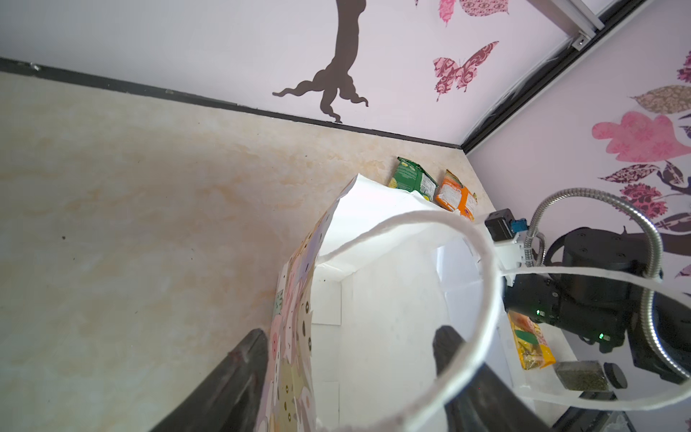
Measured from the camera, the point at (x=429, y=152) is 76.9 cm away.
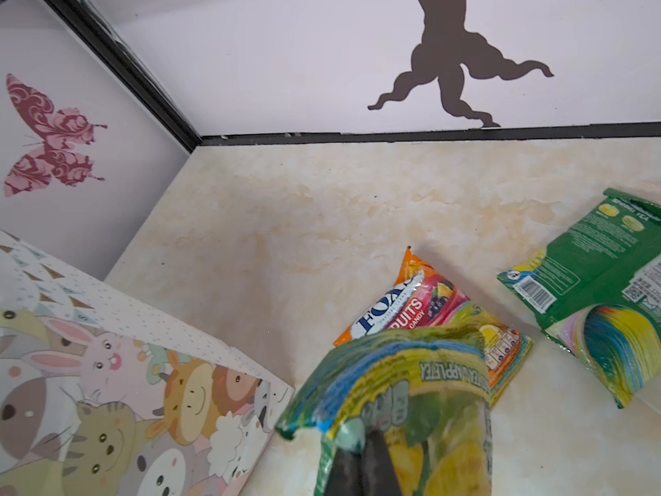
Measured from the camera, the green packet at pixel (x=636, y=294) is 26.8 cm away.
